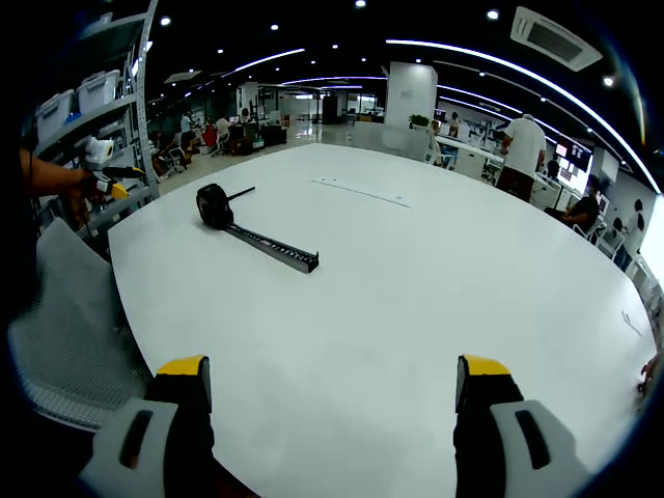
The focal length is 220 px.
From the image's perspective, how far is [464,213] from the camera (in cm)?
51.7

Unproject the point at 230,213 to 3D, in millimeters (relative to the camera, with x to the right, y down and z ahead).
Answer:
(-211, -87, 406)

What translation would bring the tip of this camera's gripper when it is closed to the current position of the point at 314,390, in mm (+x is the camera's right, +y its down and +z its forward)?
(-22, 68, 56)

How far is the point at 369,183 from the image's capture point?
63.8 cm

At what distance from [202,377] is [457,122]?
21.288 feet

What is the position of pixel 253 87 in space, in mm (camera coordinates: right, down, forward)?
(-2222, -4665, 4407)

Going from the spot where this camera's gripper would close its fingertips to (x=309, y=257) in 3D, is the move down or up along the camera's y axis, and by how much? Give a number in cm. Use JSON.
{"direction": "up", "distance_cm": 5.9}

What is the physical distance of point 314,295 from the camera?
0.282m

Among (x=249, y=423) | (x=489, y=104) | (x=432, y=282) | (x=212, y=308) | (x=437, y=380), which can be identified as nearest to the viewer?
(x=249, y=423)

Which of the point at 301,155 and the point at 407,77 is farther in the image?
the point at 407,77

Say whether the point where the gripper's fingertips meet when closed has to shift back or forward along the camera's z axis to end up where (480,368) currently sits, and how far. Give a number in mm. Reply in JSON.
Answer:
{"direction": "back", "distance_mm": 62}

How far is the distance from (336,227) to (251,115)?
589.7 cm

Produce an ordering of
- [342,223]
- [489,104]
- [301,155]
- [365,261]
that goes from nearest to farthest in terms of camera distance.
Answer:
[365,261] → [342,223] → [301,155] → [489,104]

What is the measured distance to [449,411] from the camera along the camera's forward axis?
155 mm

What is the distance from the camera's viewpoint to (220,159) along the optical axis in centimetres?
374.4

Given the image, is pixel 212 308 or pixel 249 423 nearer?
pixel 249 423

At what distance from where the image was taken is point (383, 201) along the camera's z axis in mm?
527

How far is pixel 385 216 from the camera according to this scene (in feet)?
1.520

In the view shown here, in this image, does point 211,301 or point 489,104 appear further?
point 489,104

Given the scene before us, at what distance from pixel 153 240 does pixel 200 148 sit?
518.8 centimetres

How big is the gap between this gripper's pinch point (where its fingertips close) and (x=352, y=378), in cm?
9.2

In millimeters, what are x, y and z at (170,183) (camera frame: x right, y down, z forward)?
(-2721, -1214, 2739)

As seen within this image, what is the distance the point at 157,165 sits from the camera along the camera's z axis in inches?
101.99

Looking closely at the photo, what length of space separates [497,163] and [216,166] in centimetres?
464.8

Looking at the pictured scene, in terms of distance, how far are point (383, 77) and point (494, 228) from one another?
21.018 ft

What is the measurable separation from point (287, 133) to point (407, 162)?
5041mm

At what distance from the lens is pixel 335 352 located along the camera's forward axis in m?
0.217
